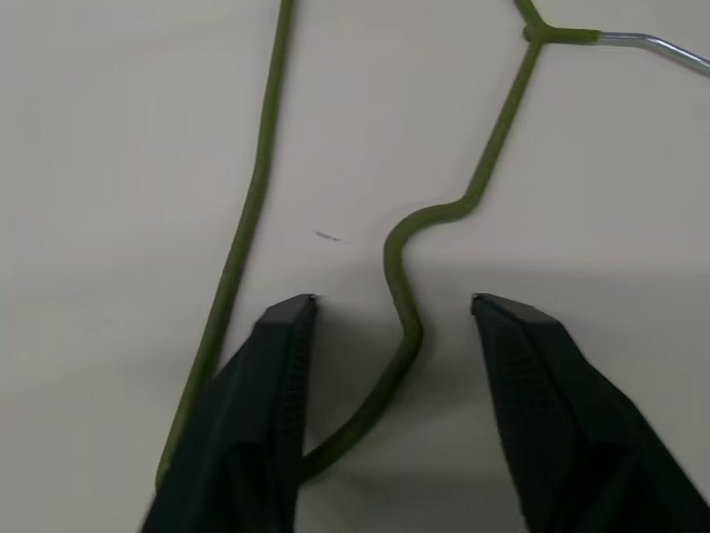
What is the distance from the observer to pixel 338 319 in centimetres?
10.2

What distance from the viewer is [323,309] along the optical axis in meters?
0.103

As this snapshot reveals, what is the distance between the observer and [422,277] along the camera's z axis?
106mm

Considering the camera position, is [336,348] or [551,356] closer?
[551,356]

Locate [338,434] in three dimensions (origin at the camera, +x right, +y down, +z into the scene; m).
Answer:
(-0.002, 0.035, 0.091)

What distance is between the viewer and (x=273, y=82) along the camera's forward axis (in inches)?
4.93

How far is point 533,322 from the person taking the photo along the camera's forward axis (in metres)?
0.079

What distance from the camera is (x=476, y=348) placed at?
100 millimetres

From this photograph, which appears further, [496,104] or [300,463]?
[496,104]

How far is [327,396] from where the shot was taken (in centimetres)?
9.5

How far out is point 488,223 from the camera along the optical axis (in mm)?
110

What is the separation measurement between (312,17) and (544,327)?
116 mm

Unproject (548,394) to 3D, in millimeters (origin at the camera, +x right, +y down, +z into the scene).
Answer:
(31, 20, 67)

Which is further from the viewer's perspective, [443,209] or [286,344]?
[443,209]

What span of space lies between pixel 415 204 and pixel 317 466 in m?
0.065

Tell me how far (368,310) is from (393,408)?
22 mm

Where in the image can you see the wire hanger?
(398,278)
